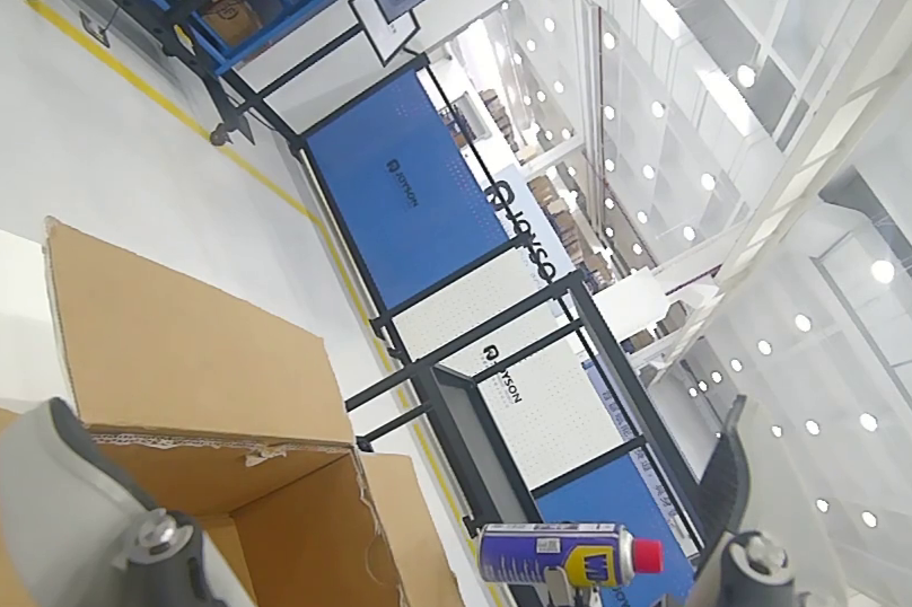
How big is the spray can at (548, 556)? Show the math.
Real size ≈ 19.4 cm
Opposite edges: (479, 556), (661, 556)
Size in the image = 661 - 479 = 182 px
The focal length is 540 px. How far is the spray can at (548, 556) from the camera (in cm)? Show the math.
Depth = focal length · real size / size in the image = 540 · 19.4 / 182 = 57.6 cm
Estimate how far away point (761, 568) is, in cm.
7.7
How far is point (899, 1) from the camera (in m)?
3.41
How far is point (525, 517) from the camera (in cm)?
121.4
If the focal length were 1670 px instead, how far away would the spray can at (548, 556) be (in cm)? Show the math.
Depth = focal length · real size / size in the image = 1670 · 19.4 / 182 = 178.0 cm
